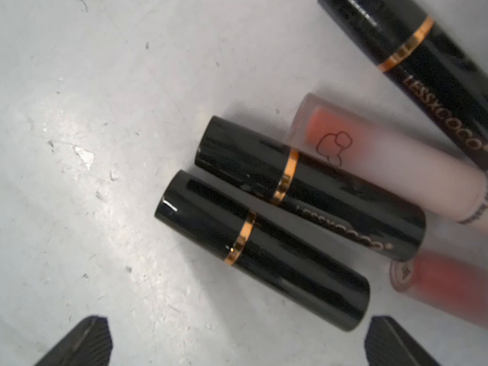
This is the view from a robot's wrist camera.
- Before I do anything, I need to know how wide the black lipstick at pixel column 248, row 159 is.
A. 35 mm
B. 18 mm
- B
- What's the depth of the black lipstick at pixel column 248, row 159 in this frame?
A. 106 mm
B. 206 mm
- A
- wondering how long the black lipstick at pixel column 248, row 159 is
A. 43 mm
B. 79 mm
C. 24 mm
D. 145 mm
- B
